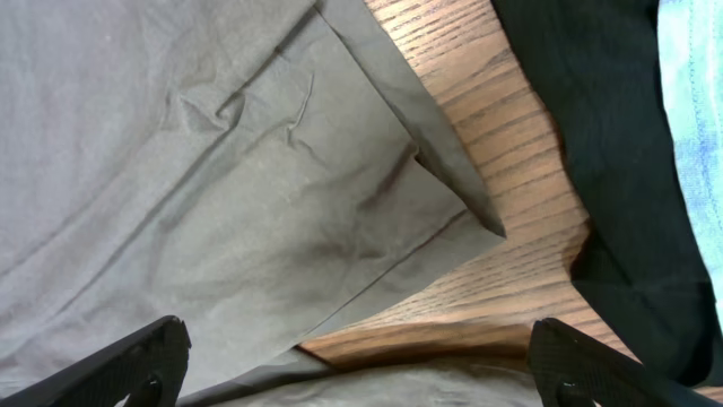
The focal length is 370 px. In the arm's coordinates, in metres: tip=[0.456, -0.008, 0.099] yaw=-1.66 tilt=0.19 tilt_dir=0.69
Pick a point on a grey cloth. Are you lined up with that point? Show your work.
Grey cloth: at (445, 382)
Spot straight below the gripper: (385, 211)
Offset right in the picture ≈ 0.038 m
Offset up in the picture ≈ -0.102 m
Picture right, in the arm's axes = (cos(yaw), sin(yaw)) = (cos(-1.66), sin(-1.66)) = (-0.089, -0.996)
Picture up, in the arm's axes = (-sin(yaw), cos(yaw)) = (0.996, -0.089)
Move = offset right × picture right + offset up × picture up = 0.038 × (-0.089, -0.996) + (-0.102) × (0.996, -0.089) = (-0.105, -0.029) m
New position = tip + move = (0.456, -0.008) + (-0.105, -0.029) = (0.351, -0.037) m
Distance to move = √((-0.105)² + (-0.029)²) = 0.109 m
Lined up (within 0.02 m)? 0.109 ≥ 0.02, so no
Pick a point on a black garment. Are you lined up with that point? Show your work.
Black garment: at (583, 41)
Spot straight below the gripper: (385, 211)
Offset right in the picture ≈ 0.082 m
Offset up in the picture ≈ 0.081 m
Picture right, in the arm's axes = (cos(yaw), sin(yaw)) = (cos(-1.66), sin(-1.66)) = (-0.089, -0.996)
Picture up, in the arm's axes = (-sin(yaw), cos(yaw)) = (0.996, -0.089)
Move = offset right × picture right + offset up × picture up = 0.082 × (-0.089, -0.996) + 0.081 × (0.996, -0.089) = (0.073, -0.089) m
New position = tip + move = (0.456, -0.008) + (0.073, -0.089) = (0.529, -0.097) m
Distance to move = √(0.073² + (-0.089)²) = 0.115 m
Lined up (within 0.02 m)? 0.115 ≥ 0.02, so no
